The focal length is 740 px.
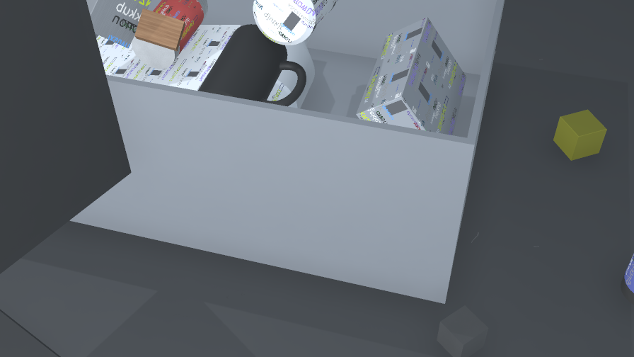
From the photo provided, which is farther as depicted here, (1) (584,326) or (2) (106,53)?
(2) (106,53)

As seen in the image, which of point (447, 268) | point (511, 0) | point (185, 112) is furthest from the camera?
point (511, 0)

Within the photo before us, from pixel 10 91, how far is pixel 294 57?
0.417 meters

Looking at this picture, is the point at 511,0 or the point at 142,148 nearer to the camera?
the point at 142,148

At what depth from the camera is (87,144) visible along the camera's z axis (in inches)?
26.45

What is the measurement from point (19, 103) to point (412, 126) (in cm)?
42.2

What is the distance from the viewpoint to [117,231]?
0.838 m

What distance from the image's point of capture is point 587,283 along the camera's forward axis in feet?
2.557

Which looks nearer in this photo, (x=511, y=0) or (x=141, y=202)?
(x=141, y=202)

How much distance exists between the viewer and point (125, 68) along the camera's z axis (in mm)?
960

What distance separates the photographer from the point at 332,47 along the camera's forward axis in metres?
1.069

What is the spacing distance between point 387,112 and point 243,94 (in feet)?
0.554

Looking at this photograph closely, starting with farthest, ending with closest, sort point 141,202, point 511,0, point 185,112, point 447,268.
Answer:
point 511,0 > point 141,202 > point 447,268 > point 185,112

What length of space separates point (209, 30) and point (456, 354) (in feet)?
1.691

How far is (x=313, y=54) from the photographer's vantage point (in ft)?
3.506

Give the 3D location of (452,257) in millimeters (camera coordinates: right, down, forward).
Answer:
(130, 75, 711)

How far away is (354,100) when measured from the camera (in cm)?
99.5

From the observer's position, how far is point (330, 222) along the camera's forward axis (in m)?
0.725

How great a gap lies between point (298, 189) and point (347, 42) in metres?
0.409

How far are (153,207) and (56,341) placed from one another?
6.46 inches

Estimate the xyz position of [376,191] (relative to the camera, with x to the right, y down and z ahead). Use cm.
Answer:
(5.4, 1.2, 67.8)

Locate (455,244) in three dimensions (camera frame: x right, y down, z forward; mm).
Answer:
(130, 62, 697)

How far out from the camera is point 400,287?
76.5 cm
